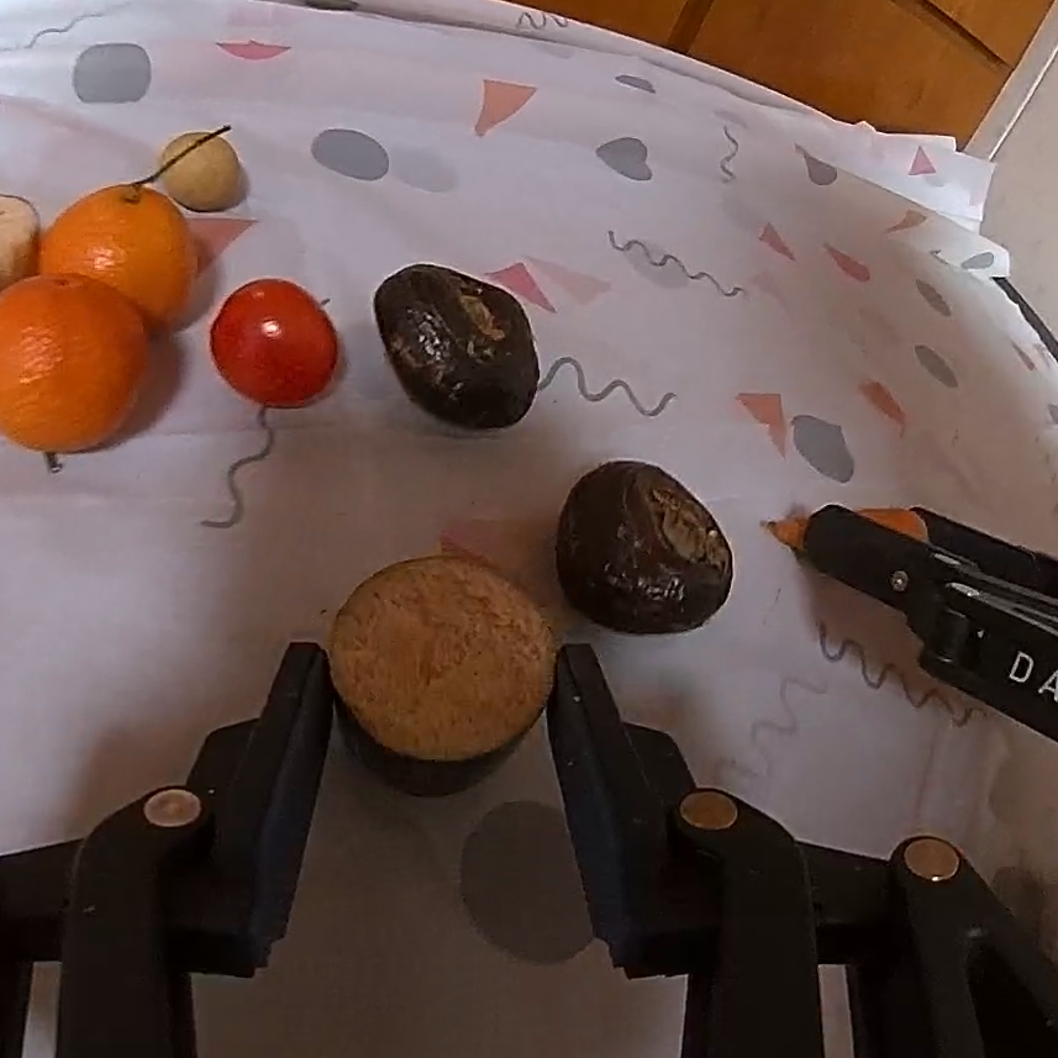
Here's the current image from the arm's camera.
Prompt: If the dark round fruit located at (643, 558) stays put and the tomato located at (273, 346) is nudged so they separate, which way is the tomato located at (273, 346) nudged, right or left, as the camera sees it?
Response: left

Prompt: Does the tomato located at (273, 346) fall inside the right half of the frame?
Response: no

